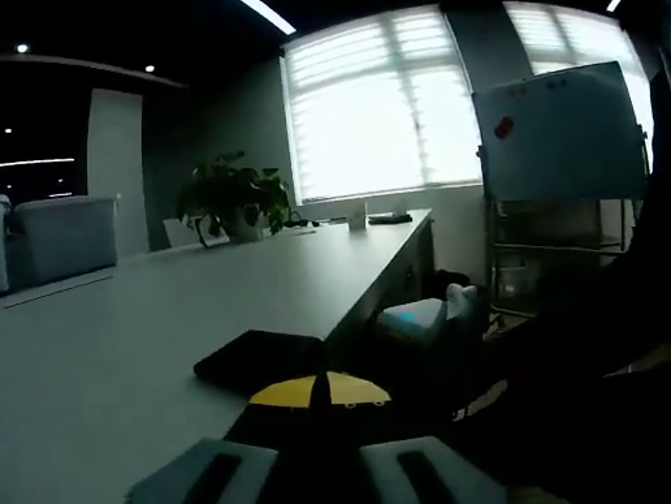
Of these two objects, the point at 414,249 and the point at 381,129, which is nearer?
the point at 414,249

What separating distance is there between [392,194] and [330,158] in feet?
2.182

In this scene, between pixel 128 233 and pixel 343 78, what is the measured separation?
8.951 feet

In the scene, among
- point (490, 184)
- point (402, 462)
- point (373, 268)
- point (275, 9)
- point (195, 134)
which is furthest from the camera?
point (195, 134)

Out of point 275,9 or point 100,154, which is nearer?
point 275,9

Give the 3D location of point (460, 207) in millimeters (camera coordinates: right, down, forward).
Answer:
(988, -337, 1988)

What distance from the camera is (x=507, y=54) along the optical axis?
62.14 inches

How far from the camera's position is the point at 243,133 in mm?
2655

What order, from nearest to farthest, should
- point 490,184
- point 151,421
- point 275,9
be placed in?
point 151,421, point 490,184, point 275,9

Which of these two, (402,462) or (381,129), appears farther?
(381,129)

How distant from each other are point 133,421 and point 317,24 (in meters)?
3.169

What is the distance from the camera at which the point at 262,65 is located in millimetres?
2445

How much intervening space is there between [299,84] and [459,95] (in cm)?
153.9

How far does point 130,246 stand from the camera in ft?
7.772

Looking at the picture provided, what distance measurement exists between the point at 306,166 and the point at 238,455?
2.607 m

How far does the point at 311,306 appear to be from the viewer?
0.225 meters

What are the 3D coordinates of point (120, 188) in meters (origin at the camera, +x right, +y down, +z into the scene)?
(-2.303, -0.667, 2.238)

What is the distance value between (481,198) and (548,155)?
990 millimetres

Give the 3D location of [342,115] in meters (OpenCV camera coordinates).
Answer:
(0.077, -1.230, 2.279)

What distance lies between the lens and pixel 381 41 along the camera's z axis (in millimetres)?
1992

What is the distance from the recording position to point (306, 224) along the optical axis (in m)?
1.335

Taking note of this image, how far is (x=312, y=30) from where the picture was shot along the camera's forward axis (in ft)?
7.091

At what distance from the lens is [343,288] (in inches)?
10.52
